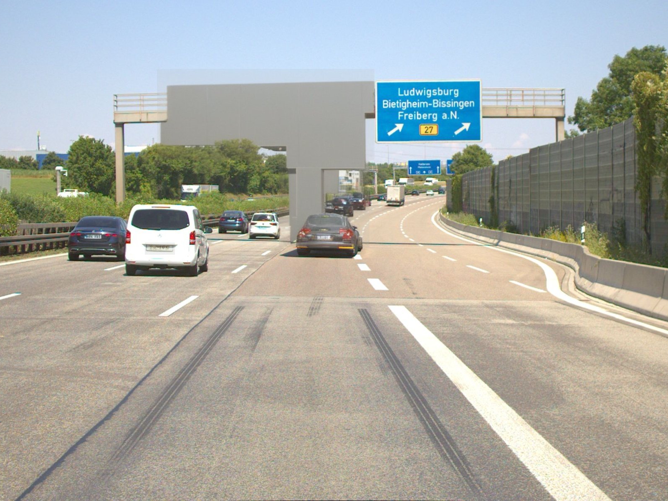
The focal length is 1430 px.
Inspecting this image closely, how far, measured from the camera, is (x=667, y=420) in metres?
11.3

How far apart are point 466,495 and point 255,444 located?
2.29 m

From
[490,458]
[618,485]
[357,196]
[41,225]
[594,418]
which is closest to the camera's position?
[618,485]

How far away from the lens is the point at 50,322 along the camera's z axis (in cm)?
2116

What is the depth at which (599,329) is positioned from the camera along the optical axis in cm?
2131

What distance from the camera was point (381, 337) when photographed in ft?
62.3

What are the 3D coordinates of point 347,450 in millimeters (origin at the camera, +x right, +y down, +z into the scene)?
(95, 1351, 9744)

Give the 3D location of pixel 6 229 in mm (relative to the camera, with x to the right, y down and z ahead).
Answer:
(-10338, -656, 45197)

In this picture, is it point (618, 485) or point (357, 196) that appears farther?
point (357, 196)

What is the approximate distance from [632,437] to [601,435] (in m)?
0.24

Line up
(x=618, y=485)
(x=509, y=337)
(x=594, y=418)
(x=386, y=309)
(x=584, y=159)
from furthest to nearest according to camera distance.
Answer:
(x=584, y=159)
(x=386, y=309)
(x=509, y=337)
(x=594, y=418)
(x=618, y=485)

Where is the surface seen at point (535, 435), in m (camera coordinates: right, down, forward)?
(1.48, 1.35, 10.56)

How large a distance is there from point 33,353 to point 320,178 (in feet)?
128

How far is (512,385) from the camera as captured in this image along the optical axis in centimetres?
1374

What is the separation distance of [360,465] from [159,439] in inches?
70.0

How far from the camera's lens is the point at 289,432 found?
10.5m

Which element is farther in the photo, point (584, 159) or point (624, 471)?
point (584, 159)

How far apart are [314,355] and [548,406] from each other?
4866 millimetres

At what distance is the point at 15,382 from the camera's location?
44.2 ft

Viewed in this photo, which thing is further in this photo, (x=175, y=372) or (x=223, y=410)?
(x=175, y=372)

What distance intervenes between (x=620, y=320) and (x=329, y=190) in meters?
32.5

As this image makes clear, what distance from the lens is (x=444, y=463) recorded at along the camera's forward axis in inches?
368

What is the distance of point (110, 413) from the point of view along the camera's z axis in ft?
37.5
